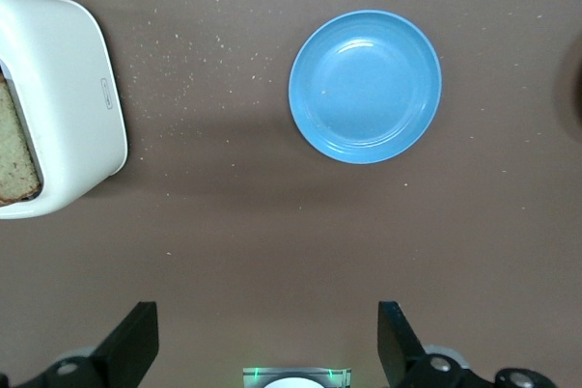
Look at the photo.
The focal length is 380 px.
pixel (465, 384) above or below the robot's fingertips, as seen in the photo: below
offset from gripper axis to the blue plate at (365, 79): right by 10.6 cm and up by 15.0 cm
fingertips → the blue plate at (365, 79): 39.4 cm
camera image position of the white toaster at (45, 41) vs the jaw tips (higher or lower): higher
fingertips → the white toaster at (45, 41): 35.1 cm
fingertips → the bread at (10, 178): 30.5 cm
